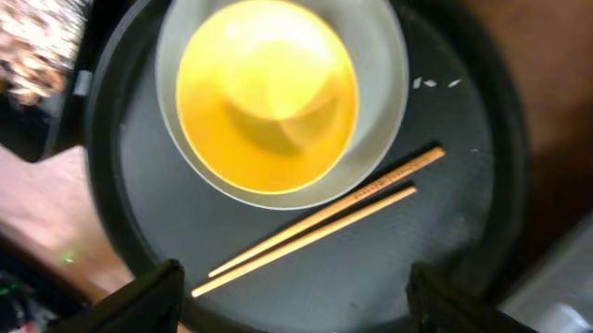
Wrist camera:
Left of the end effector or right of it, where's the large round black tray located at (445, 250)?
Right, judging by the image.
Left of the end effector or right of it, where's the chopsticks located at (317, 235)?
Right, judging by the image.
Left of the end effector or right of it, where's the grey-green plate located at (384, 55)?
Right, judging by the image.
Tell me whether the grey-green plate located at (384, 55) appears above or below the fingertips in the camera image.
In the camera image, the grey-green plate located at (384, 55) is above the fingertips.
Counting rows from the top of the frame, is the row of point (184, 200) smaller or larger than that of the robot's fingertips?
The row number is smaller for point (184, 200).
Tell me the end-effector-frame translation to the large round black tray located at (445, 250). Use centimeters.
Shift 12.0 cm to the right, 9.0 cm down and 11.8 cm forward.
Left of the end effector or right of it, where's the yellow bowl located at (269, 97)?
Left, judging by the image.
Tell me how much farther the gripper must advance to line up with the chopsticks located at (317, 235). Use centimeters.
Around 13.9 cm to go.
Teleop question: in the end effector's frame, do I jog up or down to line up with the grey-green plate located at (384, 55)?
To aim directly at the grey-green plate located at (384, 55), the end effector must shift, in its own frame, up.
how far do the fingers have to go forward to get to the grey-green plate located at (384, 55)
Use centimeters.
Roughly 13.8 cm.
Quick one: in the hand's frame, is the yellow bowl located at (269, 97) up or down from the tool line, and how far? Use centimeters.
The up/down offset of the yellow bowl located at (269, 97) from the tool axis, in gripper coordinates, is 2.2 cm up.
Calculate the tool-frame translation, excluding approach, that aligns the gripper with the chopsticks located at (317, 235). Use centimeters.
The in-plane displacement from the gripper axis to the chopsticks located at (317, 235) amounts to 1.9 cm to the right and 9.1 cm down.
